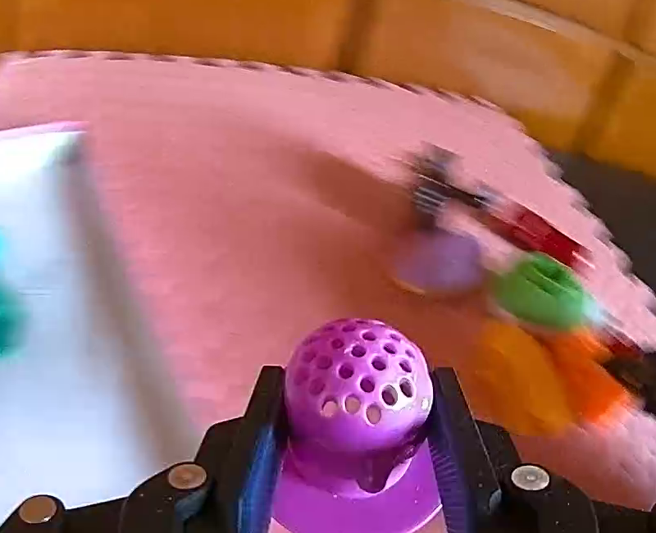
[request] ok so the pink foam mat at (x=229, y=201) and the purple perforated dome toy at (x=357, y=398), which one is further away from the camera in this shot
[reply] The pink foam mat
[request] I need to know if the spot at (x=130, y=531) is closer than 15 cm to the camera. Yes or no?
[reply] Yes
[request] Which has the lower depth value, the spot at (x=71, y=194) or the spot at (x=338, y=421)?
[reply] The spot at (x=338, y=421)
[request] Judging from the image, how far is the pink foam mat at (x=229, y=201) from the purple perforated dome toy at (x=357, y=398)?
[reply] Approx. 24.9 cm
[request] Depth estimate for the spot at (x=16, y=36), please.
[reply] Approx. 41.1 cm
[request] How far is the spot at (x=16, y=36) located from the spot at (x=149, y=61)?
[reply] Approx. 15.6 cm
